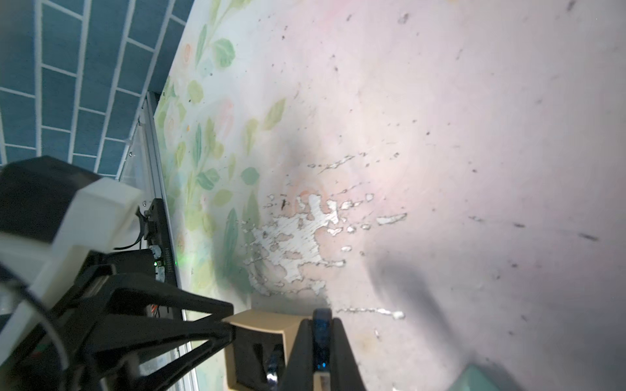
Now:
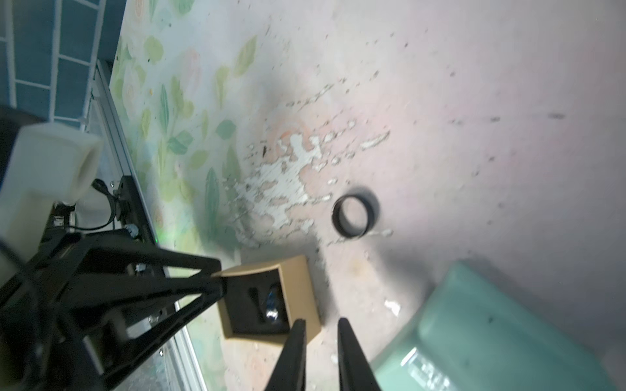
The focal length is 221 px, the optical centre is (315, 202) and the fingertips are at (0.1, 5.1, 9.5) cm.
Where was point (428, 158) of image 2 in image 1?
[446, 249]
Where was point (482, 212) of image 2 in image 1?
[503, 319]
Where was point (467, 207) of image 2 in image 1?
[486, 309]
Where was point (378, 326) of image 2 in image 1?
out of view
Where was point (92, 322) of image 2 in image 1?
[111, 364]
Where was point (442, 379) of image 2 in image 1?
out of view
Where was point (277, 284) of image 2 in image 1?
[281, 348]
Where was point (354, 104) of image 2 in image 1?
[373, 179]
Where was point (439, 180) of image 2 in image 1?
[456, 274]
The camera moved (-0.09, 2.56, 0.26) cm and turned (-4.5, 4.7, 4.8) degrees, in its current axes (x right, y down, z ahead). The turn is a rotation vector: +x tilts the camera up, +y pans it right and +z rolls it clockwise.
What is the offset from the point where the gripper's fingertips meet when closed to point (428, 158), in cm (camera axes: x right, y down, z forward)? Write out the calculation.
Same point in image 1: (446, 249)
Lens distortion: small, but non-square pixels can throw off triangulation
Depth by eye ≈ 10.1 cm
Right of the camera = (x - centre x) × depth / focal length = (428 - 315) × 10.1 / 221 = 5.2 cm
Down from the camera = (y - centre y) × depth / focal length = (158 - 202) × 10.1 / 221 = -2.0 cm
From the fingertips = (right, down, depth) - fingertips = (5.2, -2.0, 10.1) - (0.1, 5.1, 9.5) = (5.1, -7.1, 0.6) cm
If I closed now, would that point be between the fingertips? no
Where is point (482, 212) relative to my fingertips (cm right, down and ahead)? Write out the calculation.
Same point in image 1: (503, 319)
Lens distortion: small, but non-square pixels can throw off triangulation
Depth by eye ≈ 9.1 cm
Right of the camera = (x - centre x) × depth / focal length = (482 - 315) × 9.1 / 221 = 6.9 cm
Down from the camera = (y - centre y) × depth / focal length = (212 - 202) × 9.1 / 221 = 0.4 cm
From the fingertips = (right, down, depth) - fingertips = (6.9, 0.4, 9.1) - (0.1, 5.1, 9.5) = (6.8, -4.7, -0.4) cm
If I closed now, would that point be between the fingertips? no
